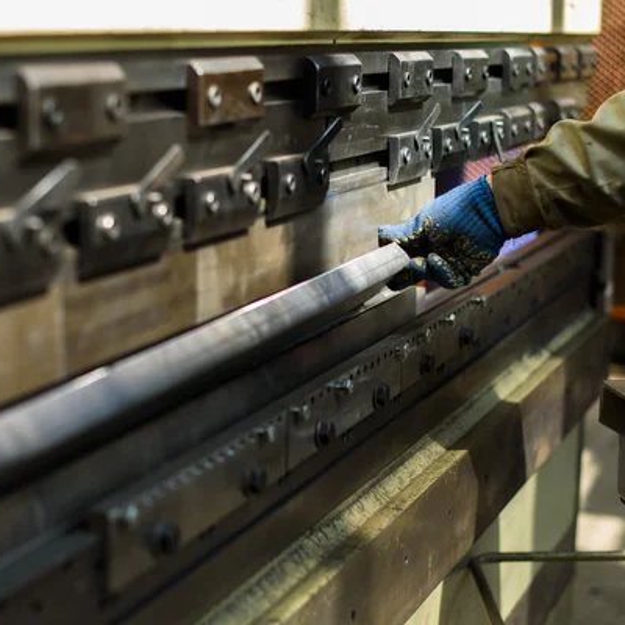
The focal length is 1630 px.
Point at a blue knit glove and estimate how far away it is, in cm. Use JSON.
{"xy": [449, 238], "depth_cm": 196.9}
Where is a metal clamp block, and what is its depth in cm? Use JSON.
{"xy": [2, 249], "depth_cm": 130.4}
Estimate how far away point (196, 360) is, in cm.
151.4
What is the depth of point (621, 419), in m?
2.172
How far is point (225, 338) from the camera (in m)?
1.560
